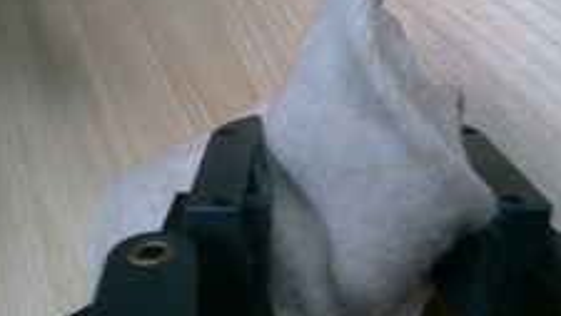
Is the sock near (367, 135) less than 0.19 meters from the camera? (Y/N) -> Y
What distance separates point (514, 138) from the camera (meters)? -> 0.11 meters
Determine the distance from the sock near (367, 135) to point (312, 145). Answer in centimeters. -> 1 centimeter
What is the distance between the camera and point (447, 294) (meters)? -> 0.08 meters
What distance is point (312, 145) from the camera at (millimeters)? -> 85 millimeters
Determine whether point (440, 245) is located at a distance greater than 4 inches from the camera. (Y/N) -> N
